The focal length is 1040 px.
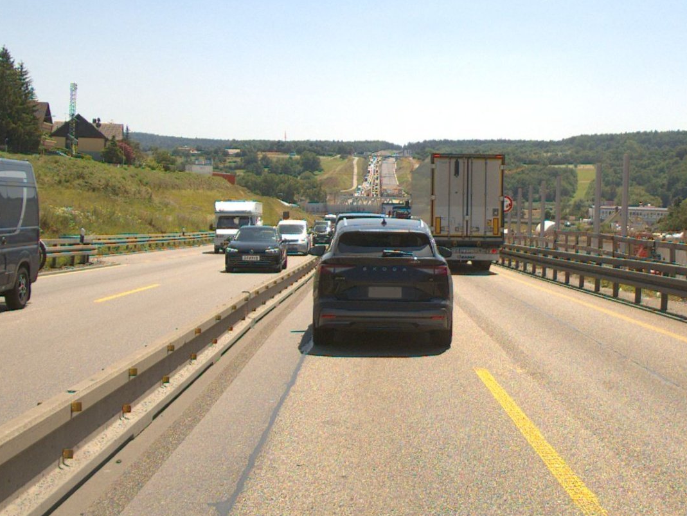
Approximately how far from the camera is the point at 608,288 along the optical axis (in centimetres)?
2694

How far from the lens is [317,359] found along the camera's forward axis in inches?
481

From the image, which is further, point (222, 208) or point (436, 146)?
point (222, 208)

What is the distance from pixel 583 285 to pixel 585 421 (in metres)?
20.9

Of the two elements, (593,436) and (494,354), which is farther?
(494,354)

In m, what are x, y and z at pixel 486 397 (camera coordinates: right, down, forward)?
(1.31, 1.22, 9.45)

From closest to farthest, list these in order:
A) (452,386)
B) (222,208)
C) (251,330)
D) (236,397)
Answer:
(236,397) < (452,386) < (251,330) < (222,208)

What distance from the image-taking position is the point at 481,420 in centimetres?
837

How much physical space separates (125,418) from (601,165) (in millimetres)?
41509

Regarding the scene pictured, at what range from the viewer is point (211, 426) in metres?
8.05

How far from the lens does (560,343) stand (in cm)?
1395

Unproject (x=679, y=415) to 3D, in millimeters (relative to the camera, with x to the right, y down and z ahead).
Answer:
(2804, 1258, 8567)

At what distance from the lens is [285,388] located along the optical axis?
9964 mm

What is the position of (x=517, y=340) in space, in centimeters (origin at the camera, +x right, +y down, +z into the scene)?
(242, 109, 1433)

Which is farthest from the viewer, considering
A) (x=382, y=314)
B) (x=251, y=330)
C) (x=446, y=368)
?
(x=251, y=330)

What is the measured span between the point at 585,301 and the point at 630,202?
2059 centimetres

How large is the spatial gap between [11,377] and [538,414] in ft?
17.3

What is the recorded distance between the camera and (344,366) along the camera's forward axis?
11554 millimetres

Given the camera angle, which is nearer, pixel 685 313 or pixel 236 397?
pixel 236 397

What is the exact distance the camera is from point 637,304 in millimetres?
21177

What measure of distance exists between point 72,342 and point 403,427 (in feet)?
22.0

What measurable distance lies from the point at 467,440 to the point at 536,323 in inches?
378

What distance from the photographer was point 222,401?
9.17m
